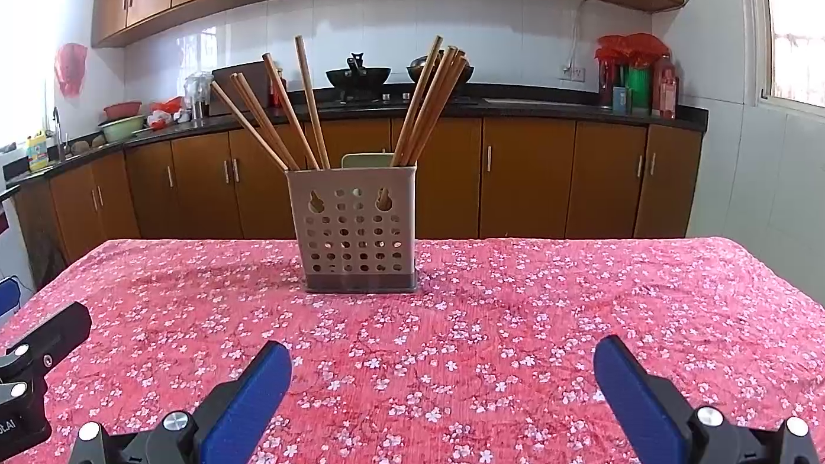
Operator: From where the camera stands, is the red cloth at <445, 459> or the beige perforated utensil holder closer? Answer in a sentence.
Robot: Depth-wise, of the red cloth at <445, 459> and the beige perforated utensil holder, the nearer is the red cloth.
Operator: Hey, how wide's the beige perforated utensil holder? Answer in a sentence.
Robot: The breadth of the beige perforated utensil holder is about 129 mm.
